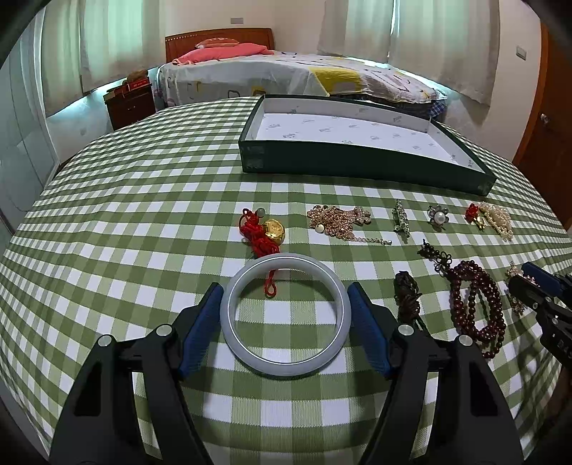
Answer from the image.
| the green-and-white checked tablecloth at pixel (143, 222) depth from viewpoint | 6.4 inches. |
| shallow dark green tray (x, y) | (358, 168) |
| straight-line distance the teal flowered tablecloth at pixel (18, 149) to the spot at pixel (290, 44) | Not in frame. |
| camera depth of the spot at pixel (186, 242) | 5.9 inches. |
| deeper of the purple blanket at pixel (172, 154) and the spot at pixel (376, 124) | Purple blanket not visible. |
